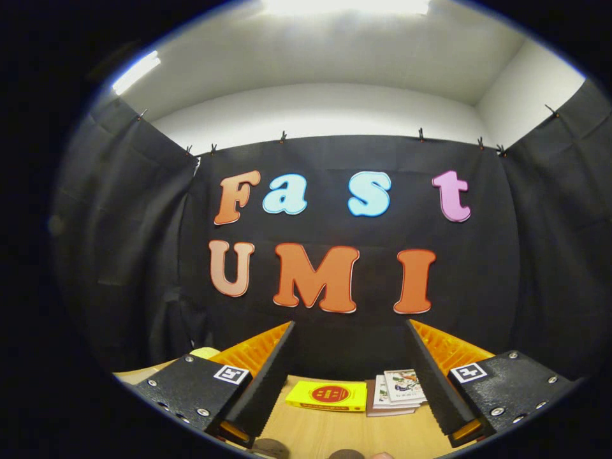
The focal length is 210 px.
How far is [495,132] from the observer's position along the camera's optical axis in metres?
1.443

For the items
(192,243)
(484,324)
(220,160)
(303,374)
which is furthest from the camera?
(220,160)

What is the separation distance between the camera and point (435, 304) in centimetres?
67.2

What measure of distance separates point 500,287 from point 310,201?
1.020 metres

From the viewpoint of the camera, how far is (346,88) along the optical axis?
2039 mm

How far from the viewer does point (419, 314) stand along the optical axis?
0.677 m

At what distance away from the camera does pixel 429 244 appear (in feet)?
2.507

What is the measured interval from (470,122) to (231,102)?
10.400 feet

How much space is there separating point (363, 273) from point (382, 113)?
6.701 feet

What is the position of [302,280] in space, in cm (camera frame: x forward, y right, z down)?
(86.8, -2.1, 24.5)

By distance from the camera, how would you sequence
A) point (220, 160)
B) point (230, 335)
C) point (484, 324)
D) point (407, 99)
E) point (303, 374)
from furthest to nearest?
1. point (407, 99)
2. point (220, 160)
3. point (230, 335)
4. point (303, 374)
5. point (484, 324)

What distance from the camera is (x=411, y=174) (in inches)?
34.91

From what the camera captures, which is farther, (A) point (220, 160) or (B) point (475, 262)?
(A) point (220, 160)

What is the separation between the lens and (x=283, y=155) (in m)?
1.155

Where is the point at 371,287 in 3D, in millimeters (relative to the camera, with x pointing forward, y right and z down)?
(771, 252, 264)

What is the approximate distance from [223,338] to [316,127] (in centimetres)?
212.0

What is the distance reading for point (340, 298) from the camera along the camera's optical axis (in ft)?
2.598

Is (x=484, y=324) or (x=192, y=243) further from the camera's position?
(x=192, y=243)

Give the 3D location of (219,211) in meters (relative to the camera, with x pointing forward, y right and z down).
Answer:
(1.175, -0.521, -0.125)

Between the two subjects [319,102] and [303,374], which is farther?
[319,102]

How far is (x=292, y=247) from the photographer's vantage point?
0.929 meters

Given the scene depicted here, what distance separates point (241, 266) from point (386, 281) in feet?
2.237

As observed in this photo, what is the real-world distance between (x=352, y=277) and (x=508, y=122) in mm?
2533
